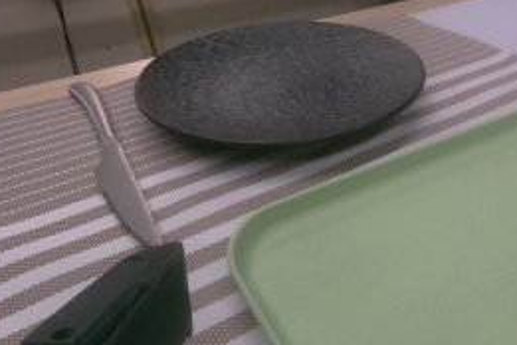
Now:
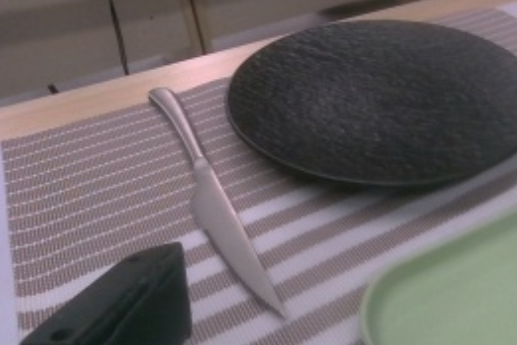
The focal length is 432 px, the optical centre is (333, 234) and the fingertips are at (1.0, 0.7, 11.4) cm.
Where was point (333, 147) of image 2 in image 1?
[232, 122]
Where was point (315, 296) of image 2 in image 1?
[198, 240]
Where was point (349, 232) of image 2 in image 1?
[239, 191]
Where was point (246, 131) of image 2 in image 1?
[151, 110]
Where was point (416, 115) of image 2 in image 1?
[316, 97]
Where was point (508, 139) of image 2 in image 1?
[389, 108]
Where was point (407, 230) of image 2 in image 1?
[293, 187]
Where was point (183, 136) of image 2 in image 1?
[96, 120]
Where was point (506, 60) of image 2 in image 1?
[397, 49]
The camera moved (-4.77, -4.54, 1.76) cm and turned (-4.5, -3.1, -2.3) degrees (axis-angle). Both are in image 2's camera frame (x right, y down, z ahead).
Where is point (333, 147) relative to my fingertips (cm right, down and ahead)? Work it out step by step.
Same point in image 1: (232, 122)
Lens distortion: small
With the camera's turn undone = (232, 122) rotated by (4.5, 3.1, 2.3) degrees = (260, 83)
Disparity in x = 260 - 333 = -73 px
Pixels from centre = 260 - 333 = -73 px
Depth = (focal length * move right - pixels from centre * move ahead) / disparity = (432 * (-4.77) - (-73) * 1.76) / (-73) = (-2060.64 - (-128.48)) / (-73) = -1932.16 / (-73) = 26.5 cm
Right of the camera = (x - centre x) * depth / focal length = (333 - 333) * 26.5 / 432 = 0.0 cm
Down from the camera = (y - centre y) * depth / focal length = (147 - 234) * 26.5 / 432 = -5.3 cm
Offset = (right, down, depth) - fingertips = (0.0, -5.3, 26.5) - (1.0, 0.7, 11.4) = (-1.0, -6.0, 15.1) cm
Between the fingers? no
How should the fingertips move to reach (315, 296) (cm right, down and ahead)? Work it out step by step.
Same point in image 1: (198, 240)
Lens distortion: small
With the camera's turn undone = (198, 240) rotated by (4.5, 3.1, 2.3) degrees = (224, 201)
Disparity in y = 201 - 296 = -95 px
Pixels from centre = 201 - 234 = -33 px
Depth = (focal length * move down - pixels from centre * move ahead) / disparity = (432 * (-4.54) - (-33) * 1.76) / (-95) = (-1961.28 - (-58.08)) / (-95) = -1903.2 / (-95) = 20.0 cm
Right of the camera = (x - centre x) * depth / focal length = (315 - 333) * 20.0 / 432 = -0.8 cm
Down from the camera = (y - centre y) * depth / focal length = (296 - 234) * 20.0 / 432 = 2.9 cm
Offset = (right, down, depth) - fingertips = (-0.8, 2.9, 20.0) - (1.0, 0.7, 11.4) = (-1.8, 2.2, 8.6) cm
Between the fingers? no
